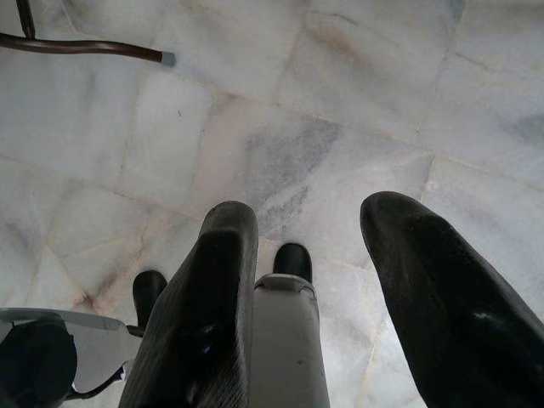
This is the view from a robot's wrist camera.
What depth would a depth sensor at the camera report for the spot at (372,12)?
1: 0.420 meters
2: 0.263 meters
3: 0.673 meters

3

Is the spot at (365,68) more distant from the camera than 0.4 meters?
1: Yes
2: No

1

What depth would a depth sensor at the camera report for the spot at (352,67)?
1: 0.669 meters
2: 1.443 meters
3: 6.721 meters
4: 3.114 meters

1

